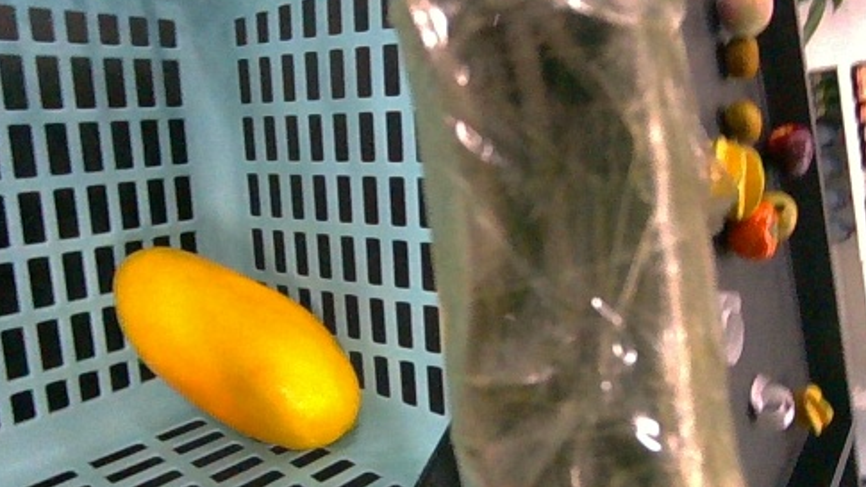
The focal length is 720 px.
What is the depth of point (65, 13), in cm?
30.3
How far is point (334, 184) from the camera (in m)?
0.327
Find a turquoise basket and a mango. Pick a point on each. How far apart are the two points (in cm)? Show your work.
Turquoise basket: pixel (40, 90), depth ≈ 29.9 cm
Mango: pixel (236, 346), depth ≈ 30.4 cm
Difference across the image ≈ 13.7 cm
Depth difference = 30.4 − 29.9 = 0.5 cm
Straight-line distance = √(difference across the image² + depth difference²) = √(13.7² + 0.5²) = 13.7 cm
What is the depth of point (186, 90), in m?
0.352
